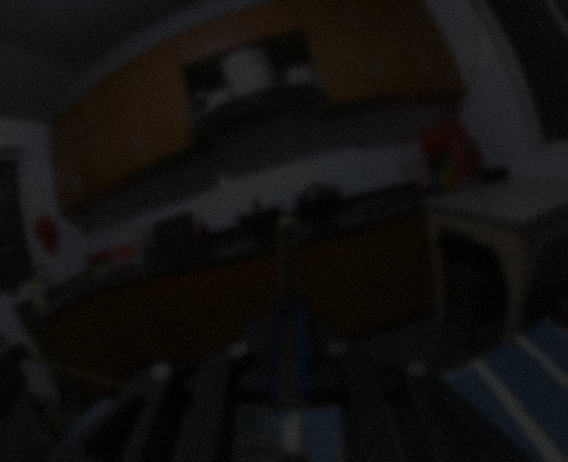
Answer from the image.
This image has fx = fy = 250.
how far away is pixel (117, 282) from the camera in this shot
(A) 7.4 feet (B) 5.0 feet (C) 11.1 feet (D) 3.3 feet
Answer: (B)
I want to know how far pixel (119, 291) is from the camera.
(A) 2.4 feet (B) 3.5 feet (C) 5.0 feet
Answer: (C)
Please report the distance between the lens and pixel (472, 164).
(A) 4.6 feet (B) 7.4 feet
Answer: (A)
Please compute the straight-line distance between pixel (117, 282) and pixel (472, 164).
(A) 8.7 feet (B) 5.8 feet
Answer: (A)
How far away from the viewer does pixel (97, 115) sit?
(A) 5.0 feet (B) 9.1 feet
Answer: (A)
